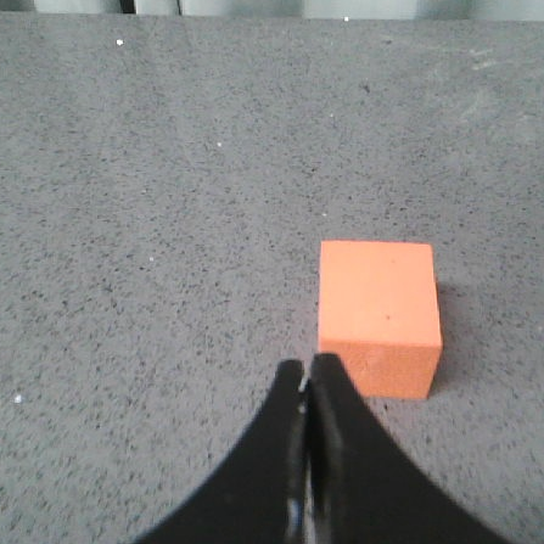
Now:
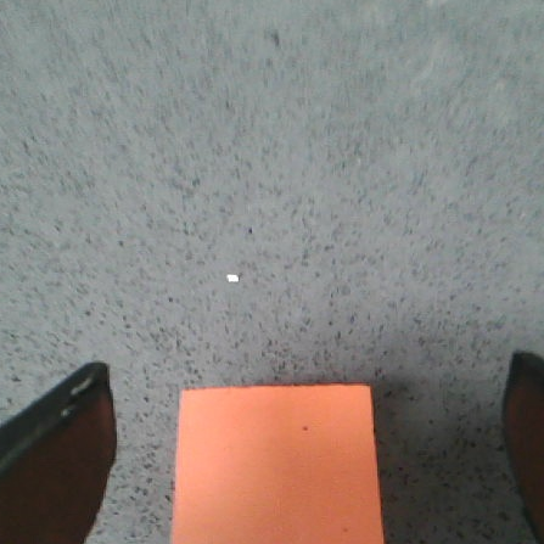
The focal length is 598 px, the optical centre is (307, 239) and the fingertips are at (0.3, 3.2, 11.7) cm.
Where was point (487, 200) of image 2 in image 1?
[513, 185]
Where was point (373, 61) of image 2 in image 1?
[434, 102]
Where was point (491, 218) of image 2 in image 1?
[516, 196]
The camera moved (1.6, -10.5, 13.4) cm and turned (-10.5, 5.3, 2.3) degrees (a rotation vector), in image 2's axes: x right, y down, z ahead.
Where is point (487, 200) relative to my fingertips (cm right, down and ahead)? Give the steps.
In image 1: (513, 185)
Lens distortion: small
Corrected for the turn = (513, 185) rotated by (10.5, -5.3, -2.3) degrees = (454, 67)
Parallax in y = 67 - 200 = -133 px
Pixels from centre = 67 - 239 = -172 px
Depth = (focal length * move down - pixels from centre * move ahead) / parallax = (598 * (-10.5) - (-172) * 13.4) / (-133) = (-6279 - (-2304.8)) / (-133) = -3974.2 / (-133) = 29.9 cm
Right of the camera = (x - centre x) * depth / focal length = (487 - 307) * 29.9 / 598 = 9.0 cm
Down from the camera = (y - centre y) * depth / focal length = (200 - 239) * 29.9 / 598 = -1.9 cm
From the fingertips = (right, down, depth) - fingertips = (9.0, -1.9, 29.9) - (0.3, 3.2, 11.7) = (8.7, -5.1, 18.2) cm
Would closing now pinch that exact spot? no
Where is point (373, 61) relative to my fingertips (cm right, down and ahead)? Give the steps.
In image 1: (434, 102)
Lens distortion: small
Corrected for the turn = (434, 102) rotated by (10.5, -5.3, -2.3) degrees = (375, -21)
Parallax in y = -21 - 61 = -82 px
Pixels from centre = -21 - 239 = -260 px
Depth = (focal length * move down - pixels from centre * move ahead) / parallax = (598 * (-10.5) - (-260) * 13.4) / (-82) = (-6279 - (-3484)) / (-82) = -2795 / (-82) = 34.1 cm
Right of the camera = (x - centre x) * depth / focal length = (373 - 307) * 34.1 / 598 = 3.8 cm
Down from the camera = (y - centre y) * depth / focal length = (61 - 239) * 34.1 / 598 = -10.2 cm
From the fingertips = (right, down, depth) - fingertips = (3.8, -10.2, 34.1) - (0.3, 3.2, 11.7) = (3.5, -13.4, 22.4) cm
Would closing now pinch that exact spot? no
